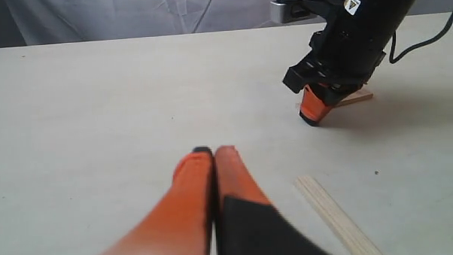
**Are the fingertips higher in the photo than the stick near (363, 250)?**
Yes.

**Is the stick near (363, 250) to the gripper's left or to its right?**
Right.

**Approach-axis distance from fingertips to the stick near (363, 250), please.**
5.5 in.

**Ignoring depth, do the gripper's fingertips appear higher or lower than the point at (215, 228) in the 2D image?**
Higher.

